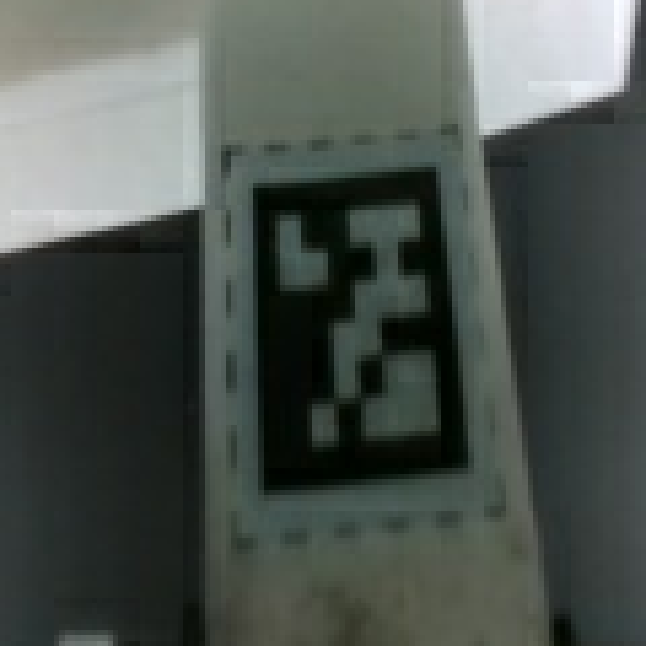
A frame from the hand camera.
- which nearer pixel (8, 142) or pixel (51, 551): pixel (8, 142)
- nearer item, pixel (573, 594) vs pixel (611, 266): pixel (611, 266)
- d_depth(pixel (45, 557), pixel (45, 45)) (centimetres): 13
- range to pixel (56, 18) (centimetres): 17
